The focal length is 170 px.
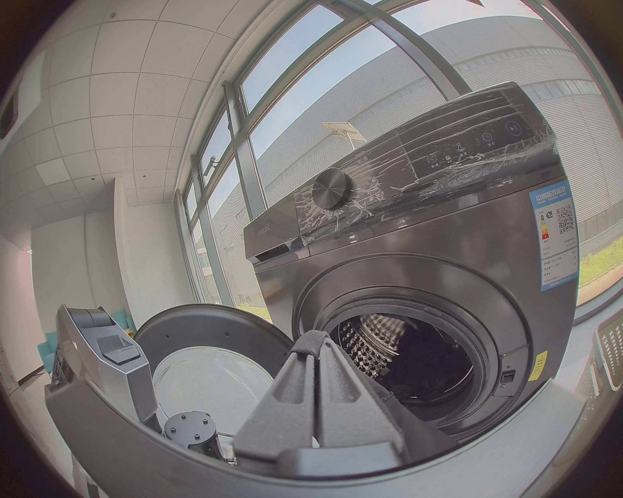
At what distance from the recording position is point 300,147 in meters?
1.04

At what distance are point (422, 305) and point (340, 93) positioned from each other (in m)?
1.17

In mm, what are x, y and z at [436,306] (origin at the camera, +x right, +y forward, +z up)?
(157, 177, -73)

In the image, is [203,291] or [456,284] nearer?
[456,284]

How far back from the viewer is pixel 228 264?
6.800ft

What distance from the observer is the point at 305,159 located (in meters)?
1.02

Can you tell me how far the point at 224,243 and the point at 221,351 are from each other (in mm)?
2029

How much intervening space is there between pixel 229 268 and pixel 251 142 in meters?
1.53

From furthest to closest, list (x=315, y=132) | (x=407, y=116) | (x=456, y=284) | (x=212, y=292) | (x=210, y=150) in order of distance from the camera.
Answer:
(x=212, y=292), (x=210, y=150), (x=315, y=132), (x=407, y=116), (x=456, y=284)

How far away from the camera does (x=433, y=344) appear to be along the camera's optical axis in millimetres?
387

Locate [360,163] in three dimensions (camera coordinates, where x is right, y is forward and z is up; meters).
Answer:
(0.063, 0.201, 0.110)

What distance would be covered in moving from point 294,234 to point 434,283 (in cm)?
21.9

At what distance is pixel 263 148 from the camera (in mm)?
1281

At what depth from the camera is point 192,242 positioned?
9.643 ft

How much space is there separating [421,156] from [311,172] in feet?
3.11

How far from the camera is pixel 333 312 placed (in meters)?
0.28

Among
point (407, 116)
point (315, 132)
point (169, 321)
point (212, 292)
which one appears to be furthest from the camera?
point (212, 292)

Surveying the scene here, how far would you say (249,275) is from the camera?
1.77m

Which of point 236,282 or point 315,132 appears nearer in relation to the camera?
point 315,132

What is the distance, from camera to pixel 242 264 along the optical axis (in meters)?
1.83

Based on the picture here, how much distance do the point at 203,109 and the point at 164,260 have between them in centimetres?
274.1

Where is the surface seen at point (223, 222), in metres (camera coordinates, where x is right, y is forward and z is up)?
(-1.139, 1.988, 0.335)

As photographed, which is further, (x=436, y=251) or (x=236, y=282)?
(x=236, y=282)
